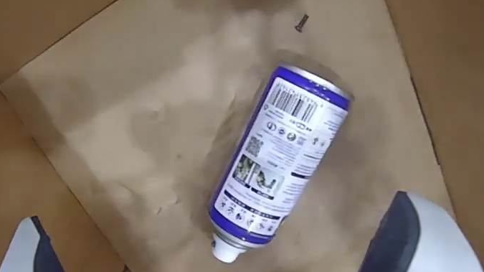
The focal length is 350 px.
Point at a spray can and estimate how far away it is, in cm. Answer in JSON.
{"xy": [300, 112], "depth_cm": 15.7}
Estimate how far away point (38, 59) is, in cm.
20.3
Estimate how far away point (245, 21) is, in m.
0.19
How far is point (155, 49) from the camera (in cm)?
19.9
